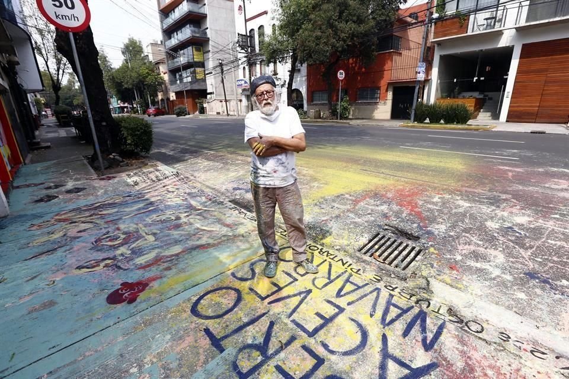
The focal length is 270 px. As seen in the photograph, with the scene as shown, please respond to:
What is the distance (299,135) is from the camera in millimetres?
2342

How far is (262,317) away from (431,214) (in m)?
2.78

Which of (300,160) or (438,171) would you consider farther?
(300,160)

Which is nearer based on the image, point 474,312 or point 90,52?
point 474,312

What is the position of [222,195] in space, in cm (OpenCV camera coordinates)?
(-109, 10, 476)

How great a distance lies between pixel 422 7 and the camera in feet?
66.7

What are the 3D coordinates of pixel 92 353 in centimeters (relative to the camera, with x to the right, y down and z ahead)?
(-128, 110, 180)

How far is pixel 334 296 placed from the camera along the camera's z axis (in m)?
2.21

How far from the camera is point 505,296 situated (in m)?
2.18

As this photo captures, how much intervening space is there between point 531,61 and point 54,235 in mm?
20686

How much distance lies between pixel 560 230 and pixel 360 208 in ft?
7.45

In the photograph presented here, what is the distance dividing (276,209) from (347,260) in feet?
5.75

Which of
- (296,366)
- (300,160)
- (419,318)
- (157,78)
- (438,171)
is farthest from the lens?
(157,78)

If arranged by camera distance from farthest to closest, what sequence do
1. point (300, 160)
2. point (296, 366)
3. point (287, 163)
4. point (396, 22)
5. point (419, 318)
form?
point (396, 22), point (300, 160), point (287, 163), point (419, 318), point (296, 366)

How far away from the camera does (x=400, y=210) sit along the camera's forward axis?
381cm

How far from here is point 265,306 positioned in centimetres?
213

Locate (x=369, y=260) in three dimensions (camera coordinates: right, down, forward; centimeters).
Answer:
(86, 71, 272)

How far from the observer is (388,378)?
157 cm

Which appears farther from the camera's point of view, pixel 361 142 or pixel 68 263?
pixel 361 142

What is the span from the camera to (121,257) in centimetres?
289

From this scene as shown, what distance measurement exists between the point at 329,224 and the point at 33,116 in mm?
22006

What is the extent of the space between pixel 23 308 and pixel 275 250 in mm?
2145

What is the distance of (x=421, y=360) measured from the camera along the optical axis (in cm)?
167
